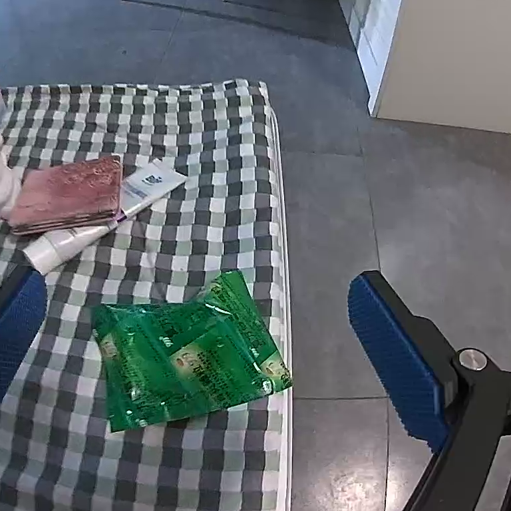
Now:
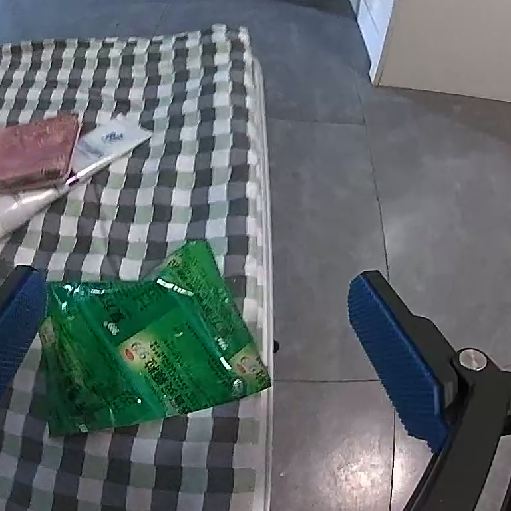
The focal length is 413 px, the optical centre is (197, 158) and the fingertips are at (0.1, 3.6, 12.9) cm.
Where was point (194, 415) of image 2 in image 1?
[233, 409]
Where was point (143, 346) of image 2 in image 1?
[191, 355]
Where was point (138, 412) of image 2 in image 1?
[188, 408]
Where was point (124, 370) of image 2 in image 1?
[176, 375]
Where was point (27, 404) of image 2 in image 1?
[89, 406]
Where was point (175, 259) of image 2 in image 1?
[216, 286]
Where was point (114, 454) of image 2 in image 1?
[167, 444]
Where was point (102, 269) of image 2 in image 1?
[150, 293]
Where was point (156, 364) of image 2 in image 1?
[202, 369]
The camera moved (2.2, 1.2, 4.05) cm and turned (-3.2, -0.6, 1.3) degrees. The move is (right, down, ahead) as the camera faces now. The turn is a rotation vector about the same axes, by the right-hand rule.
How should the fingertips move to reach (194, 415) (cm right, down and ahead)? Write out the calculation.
Same point in image 1: (233, 409)
Lens distortion: too large to triangulate
Depth by eye ≈ 13.0 cm
Right of the camera ≈ -0.1 cm
Down from the camera ≈ 9.4 cm
Offset = (right, down, depth) - fingertips = (-0.1, 9.4, 13.0) - (0.1, 3.6, 12.9) = (-0.2, 5.8, 0.1) cm
Would the fingertips close on that exact spot? no
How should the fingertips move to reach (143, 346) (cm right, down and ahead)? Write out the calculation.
Same point in image 1: (191, 355)
Lens distortion: too large to triangulate
Depth by eye ≈ 14.5 cm
Right of the camera ≈ -2.1 cm
Down from the camera ≈ 7.2 cm
Offset = (right, down, depth) - fingertips = (-2.1, 7.2, 14.5) - (0.1, 3.6, 12.9) = (-2.2, 3.6, 1.6) cm
Would the fingertips close on that exact spot? no
